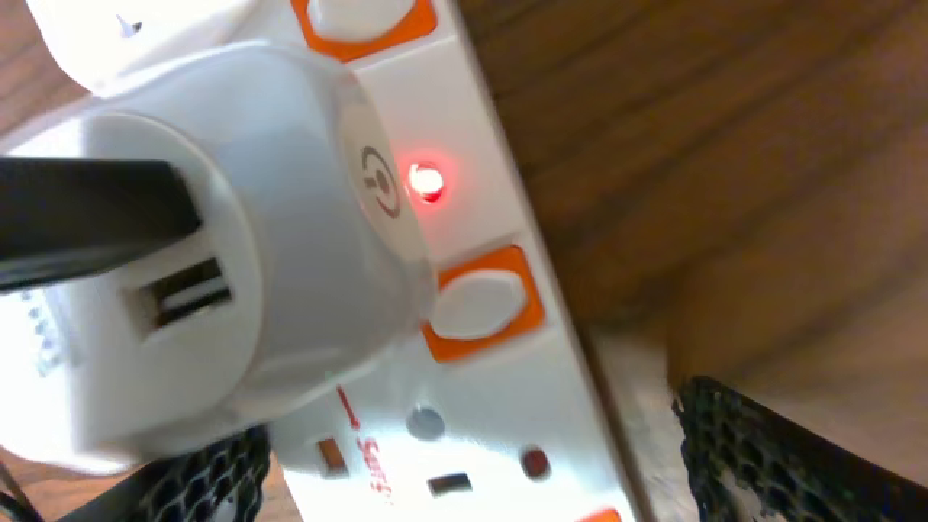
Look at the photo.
Q: Before grasping the white plug adapter at (195, 341), what lateral and vertical alignment move is needed (cm)?
A: 3.0 left, 4.0 up
Q: the red marking at (345, 405) relative to the jaws, all three axes please
Give it in cm.
A: 2.1 left, 0.9 up, 0.3 back
Q: What's the camera depth reading for the white plug adapter at (195, 341) (cm)?
A: 5.4
